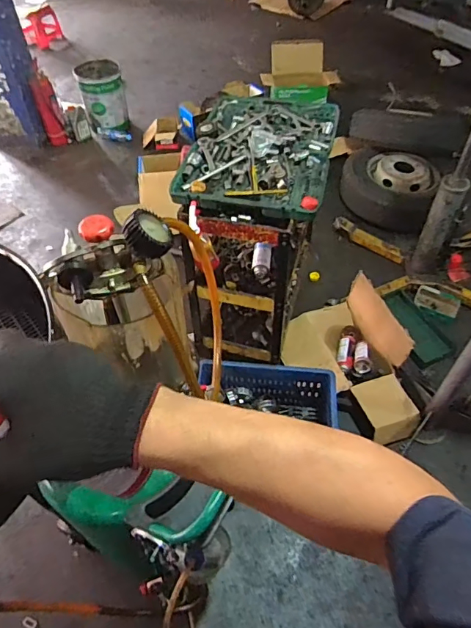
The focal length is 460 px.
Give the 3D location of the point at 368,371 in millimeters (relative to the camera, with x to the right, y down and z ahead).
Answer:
(533, 230, 1838)

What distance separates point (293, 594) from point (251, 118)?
167.6 centimetres

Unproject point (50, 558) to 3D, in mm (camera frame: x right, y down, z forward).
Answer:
(-622, 825, 1549)

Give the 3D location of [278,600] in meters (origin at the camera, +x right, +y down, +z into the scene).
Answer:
(0.136, 0.908, 1.457)

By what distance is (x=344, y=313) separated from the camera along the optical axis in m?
2.101

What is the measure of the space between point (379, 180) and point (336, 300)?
994 millimetres

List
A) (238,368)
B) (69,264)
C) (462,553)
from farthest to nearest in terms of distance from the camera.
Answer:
(238,368), (69,264), (462,553)

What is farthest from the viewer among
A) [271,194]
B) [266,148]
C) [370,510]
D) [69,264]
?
[266,148]

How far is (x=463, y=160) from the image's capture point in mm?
1916

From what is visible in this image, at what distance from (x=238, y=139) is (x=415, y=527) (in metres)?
1.522

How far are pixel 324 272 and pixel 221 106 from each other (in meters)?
1.148

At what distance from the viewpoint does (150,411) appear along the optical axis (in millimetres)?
338

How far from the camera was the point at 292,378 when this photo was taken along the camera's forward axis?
1741mm

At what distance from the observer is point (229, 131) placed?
1.696 metres

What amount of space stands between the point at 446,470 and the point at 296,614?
2.493 feet

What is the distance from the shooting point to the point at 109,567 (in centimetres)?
150.1

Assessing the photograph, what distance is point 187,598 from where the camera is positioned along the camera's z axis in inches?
56.02

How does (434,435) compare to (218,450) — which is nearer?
(218,450)

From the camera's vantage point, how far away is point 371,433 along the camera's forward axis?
1704 mm

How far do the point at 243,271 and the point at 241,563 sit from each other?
3.337ft

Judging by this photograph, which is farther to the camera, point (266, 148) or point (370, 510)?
point (266, 148)

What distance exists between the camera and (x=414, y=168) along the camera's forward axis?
2643mm

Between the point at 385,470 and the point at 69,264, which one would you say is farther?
the point at 69,264
